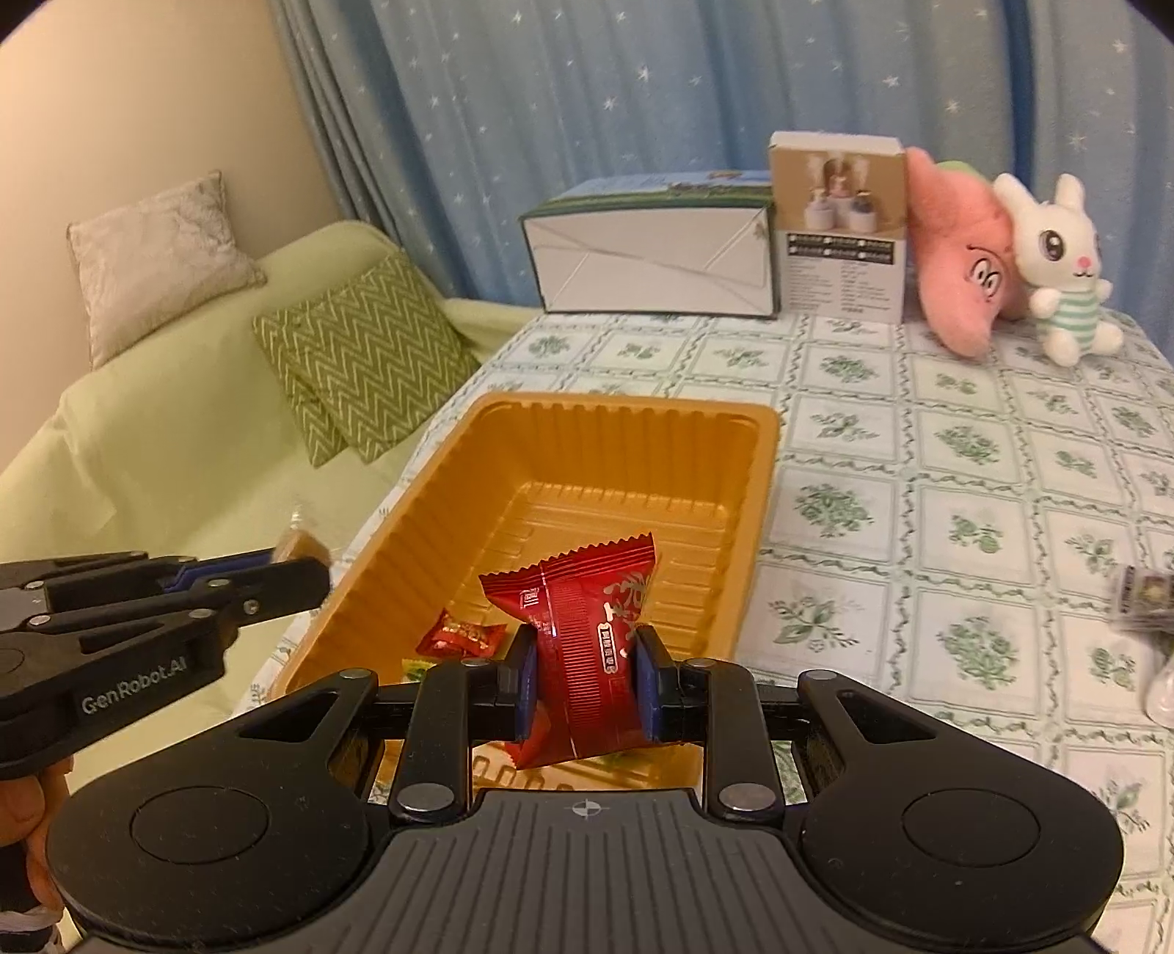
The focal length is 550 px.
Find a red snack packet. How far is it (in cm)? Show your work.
Pixel: (580, 597)
Edges: (566, 553), (597, 755)
Size in the image = √((597 - 566)² + (755 - 553)²) = 204 px
True size ≈ 5.2 cm
Distance from the camera = focal length × true size / size in the image = 550 × 5.2 / 204 = 14.0 cm
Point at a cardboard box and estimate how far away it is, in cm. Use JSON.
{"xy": [837, 187], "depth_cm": 41.2}
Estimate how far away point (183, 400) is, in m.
0.945
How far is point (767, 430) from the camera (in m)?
0.307
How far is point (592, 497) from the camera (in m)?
0.391
